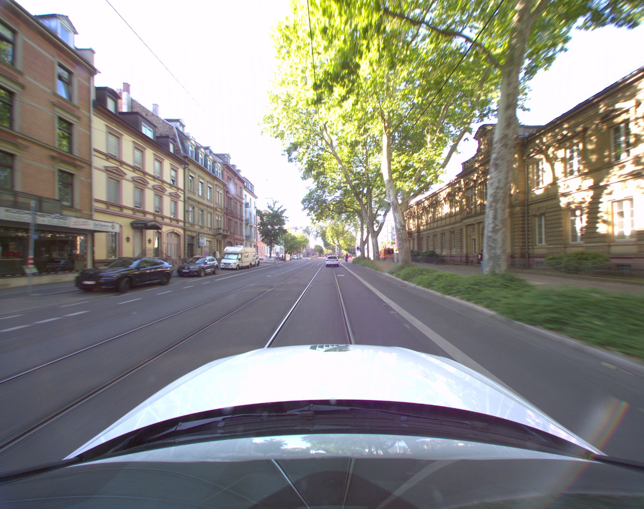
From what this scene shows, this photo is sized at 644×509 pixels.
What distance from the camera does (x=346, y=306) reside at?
279 inches

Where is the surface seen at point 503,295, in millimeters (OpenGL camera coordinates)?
(4752, -1139, -6484)

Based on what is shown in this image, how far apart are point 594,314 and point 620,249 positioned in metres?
14.7

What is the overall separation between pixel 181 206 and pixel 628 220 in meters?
37.0

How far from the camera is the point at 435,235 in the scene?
36.4 metres

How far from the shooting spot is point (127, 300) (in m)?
9.12

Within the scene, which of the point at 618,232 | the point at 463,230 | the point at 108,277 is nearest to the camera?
the point at 108,277

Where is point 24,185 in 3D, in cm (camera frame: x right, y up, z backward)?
(-1645, 363, -1313)

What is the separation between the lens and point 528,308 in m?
5.15

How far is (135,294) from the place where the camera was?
11.0 meters

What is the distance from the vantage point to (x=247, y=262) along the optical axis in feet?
101

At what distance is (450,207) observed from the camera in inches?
1238

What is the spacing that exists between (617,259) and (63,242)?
3362 centimetres

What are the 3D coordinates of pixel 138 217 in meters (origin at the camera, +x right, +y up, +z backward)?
(-16.40, 3.03, -20.99)

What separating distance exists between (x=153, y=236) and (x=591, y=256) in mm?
32351

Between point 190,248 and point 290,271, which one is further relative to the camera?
point 190,248

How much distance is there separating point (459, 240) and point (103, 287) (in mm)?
32184

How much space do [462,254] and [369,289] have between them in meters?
23.5

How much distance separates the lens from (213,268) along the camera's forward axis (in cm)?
2205

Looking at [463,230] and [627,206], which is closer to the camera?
[627,206]

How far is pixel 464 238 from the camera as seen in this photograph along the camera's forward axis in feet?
88.2

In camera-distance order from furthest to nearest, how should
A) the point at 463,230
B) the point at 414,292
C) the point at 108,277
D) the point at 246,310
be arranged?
the point at 463,230 > the point at 108,277 > the point at 414,292 > the point at 246,310

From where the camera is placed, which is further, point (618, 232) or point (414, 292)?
point (618, 232)
